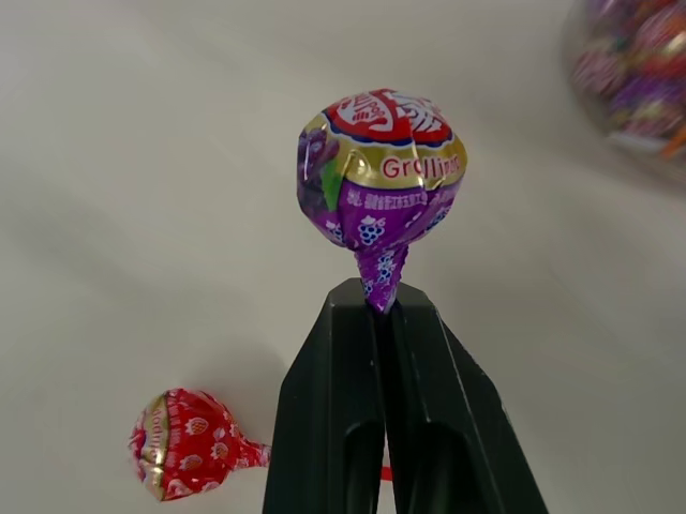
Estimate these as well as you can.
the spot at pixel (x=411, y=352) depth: 6.8 cm
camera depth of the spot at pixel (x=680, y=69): 16.1 cm
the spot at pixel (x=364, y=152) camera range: 6.8 cm
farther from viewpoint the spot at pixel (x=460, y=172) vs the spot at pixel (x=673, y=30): the spot at pixel (x=673, y=30)
